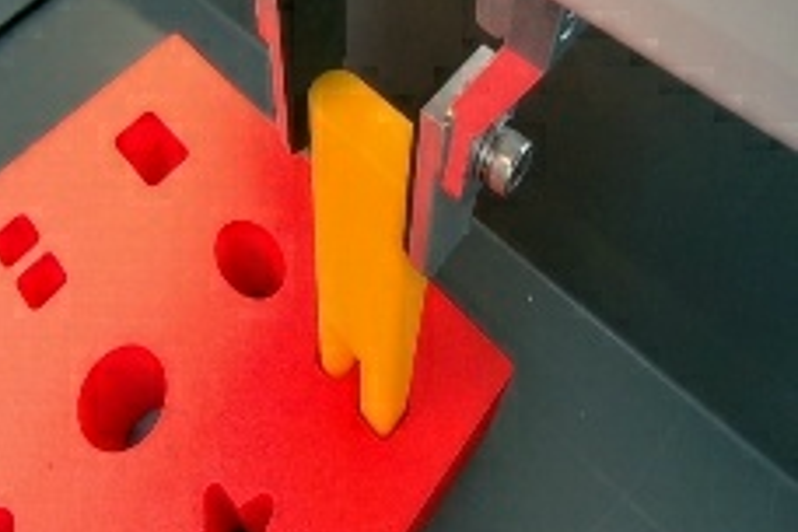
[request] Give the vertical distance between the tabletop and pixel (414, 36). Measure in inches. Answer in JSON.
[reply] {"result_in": 2.5}
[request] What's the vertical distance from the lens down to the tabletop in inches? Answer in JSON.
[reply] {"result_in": 10.1}
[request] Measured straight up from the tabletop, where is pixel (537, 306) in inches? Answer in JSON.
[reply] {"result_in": 0.0}
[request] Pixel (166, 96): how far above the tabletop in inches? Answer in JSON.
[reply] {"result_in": 2.0}
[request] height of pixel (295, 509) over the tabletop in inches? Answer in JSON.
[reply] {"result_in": 2.0}
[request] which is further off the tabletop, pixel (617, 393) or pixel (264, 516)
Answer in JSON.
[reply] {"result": "pixel (264, 516)"}
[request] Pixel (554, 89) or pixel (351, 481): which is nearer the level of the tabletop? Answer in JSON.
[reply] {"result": "pixel (351, 481)"}
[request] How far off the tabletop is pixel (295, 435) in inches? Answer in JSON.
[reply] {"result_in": 2.0}
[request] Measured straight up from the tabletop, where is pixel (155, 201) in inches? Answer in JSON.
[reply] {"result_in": 2.0}
